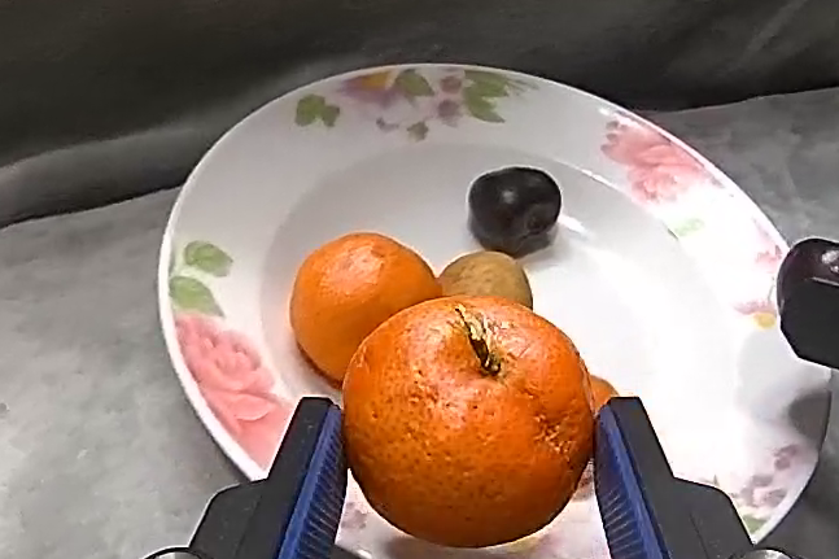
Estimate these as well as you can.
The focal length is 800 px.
Of the white flowered plate at (655, 273) and the mandarin at (468, 419), which one is farther from the camera?
white flowered plate
Does the mandarin at (468, 419) surpass 16 millimeters in width?
yes
Can you measure the mandarin at (468, 419) to the white flowered plate at (655, 273)? I need it in mm. Just the number.
146
